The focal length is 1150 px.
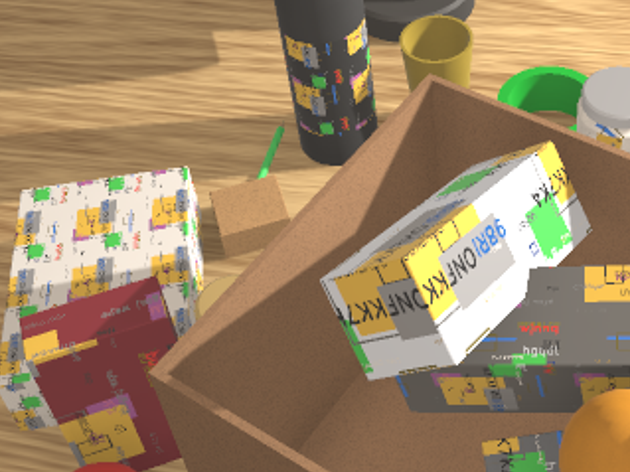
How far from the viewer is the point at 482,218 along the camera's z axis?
2.277 ft

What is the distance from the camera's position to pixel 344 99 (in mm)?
1021

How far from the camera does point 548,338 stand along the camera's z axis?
688 millimetres

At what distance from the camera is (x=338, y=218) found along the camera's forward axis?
0.791m

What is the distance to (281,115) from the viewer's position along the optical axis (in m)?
1.137

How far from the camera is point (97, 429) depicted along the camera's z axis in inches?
33.26

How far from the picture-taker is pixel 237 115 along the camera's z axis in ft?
3.755

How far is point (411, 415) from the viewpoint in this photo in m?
0.897

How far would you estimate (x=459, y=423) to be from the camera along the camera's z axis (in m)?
0.887
